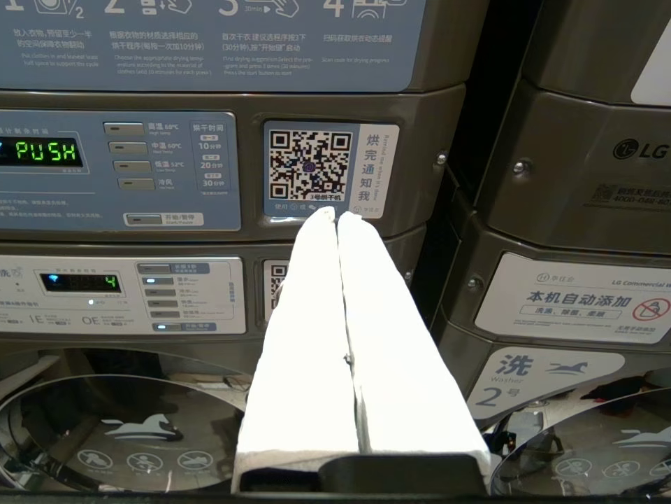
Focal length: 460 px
QR sticker pixel = (311, 164)
